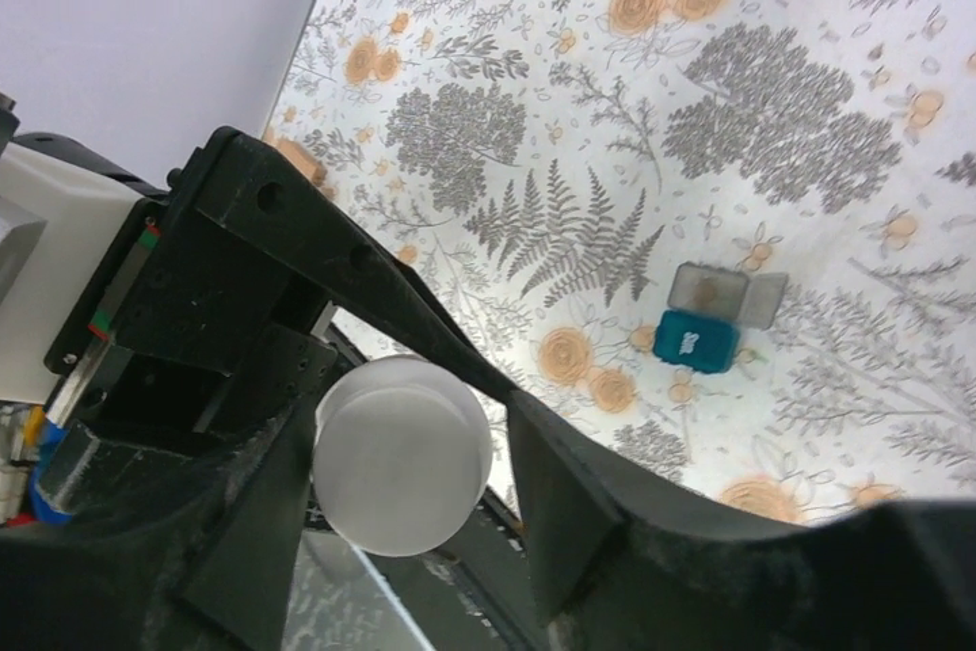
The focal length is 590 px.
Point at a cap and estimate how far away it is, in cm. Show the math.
Pixel: (403, 455)
Endpoints: (313, 448), (491, 463)
Size in pixels = sqrt((491 - 313)**2 + (463 - 448)**2) = 179 px
True size ~ 4.3 cm
Distance from the camera = focal length * true size / size in pixels = 590 * 4.3 / 179 = 14.2 cm
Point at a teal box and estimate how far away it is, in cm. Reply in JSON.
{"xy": [696, 339], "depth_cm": 32.2}
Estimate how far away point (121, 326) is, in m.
0.140
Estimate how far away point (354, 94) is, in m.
0.575
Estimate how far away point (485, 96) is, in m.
0.463
